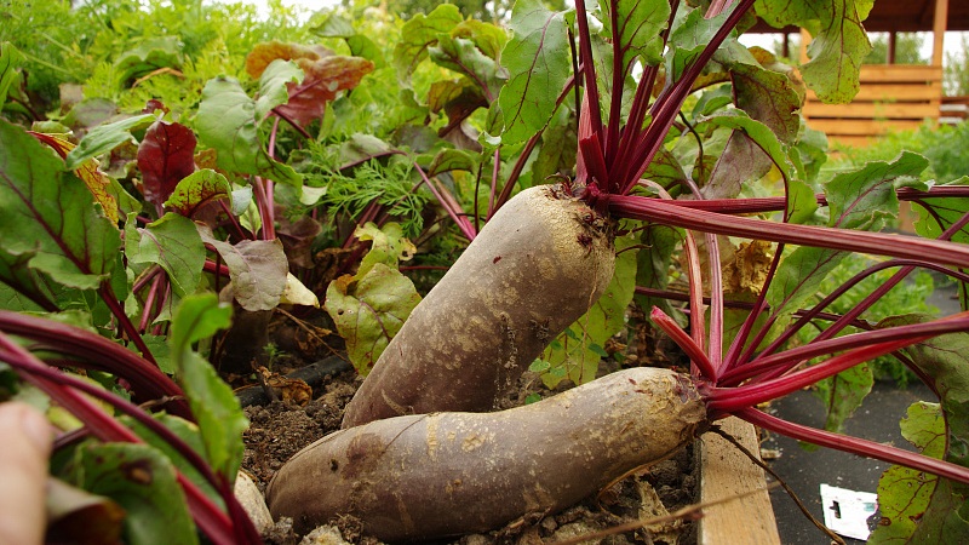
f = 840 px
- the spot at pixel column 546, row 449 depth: 50.8 cm.
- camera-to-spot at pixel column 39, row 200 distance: 45.3 cm.
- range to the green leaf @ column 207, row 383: 35.5 cm.
